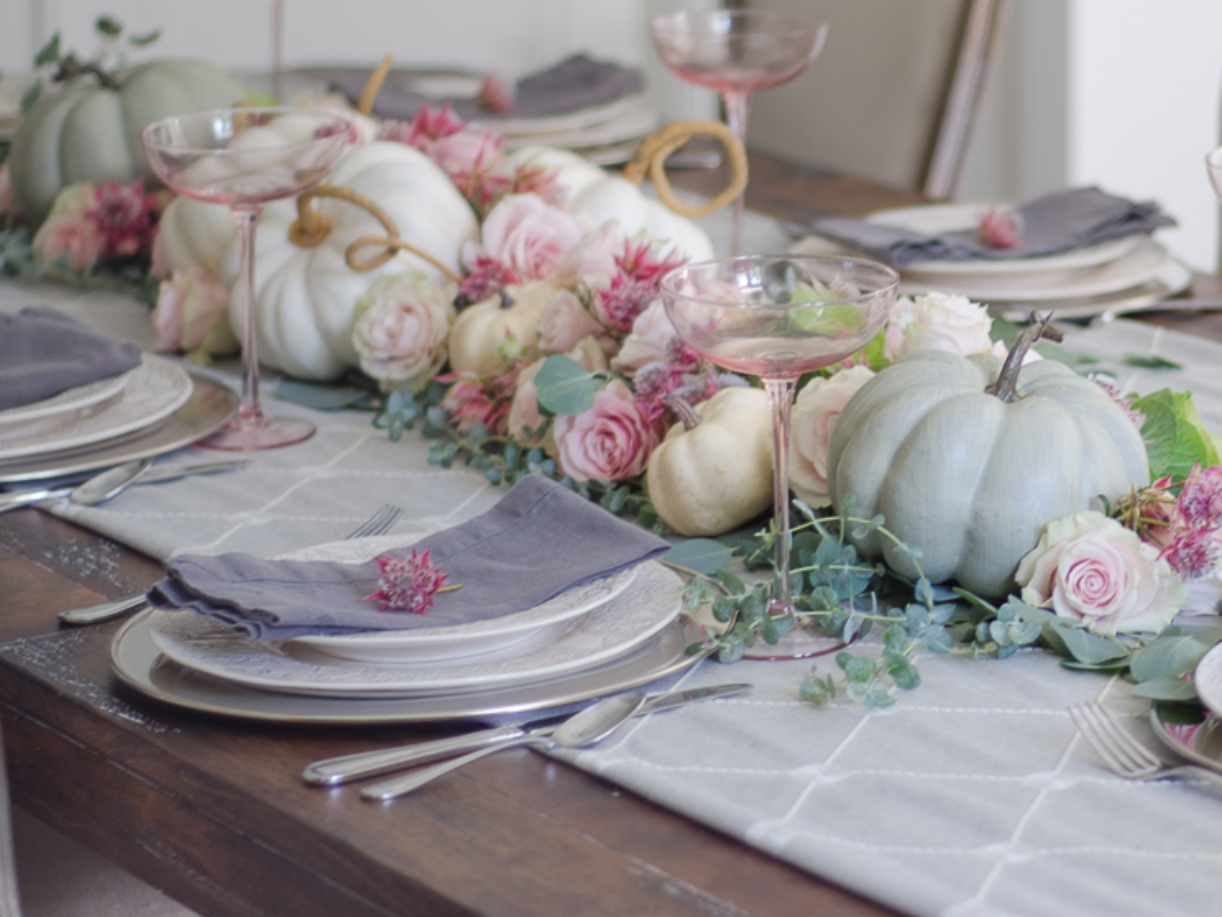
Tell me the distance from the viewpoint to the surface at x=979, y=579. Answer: about 5.2 feet
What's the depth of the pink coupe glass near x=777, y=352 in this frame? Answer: about 5.0 feet
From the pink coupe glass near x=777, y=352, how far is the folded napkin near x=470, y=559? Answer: about 0.7 feet
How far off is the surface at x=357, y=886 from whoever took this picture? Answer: about 4.4 feet
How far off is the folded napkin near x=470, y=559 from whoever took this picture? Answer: about 5.2 feet
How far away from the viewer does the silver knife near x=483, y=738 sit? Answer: about 4.7 feet
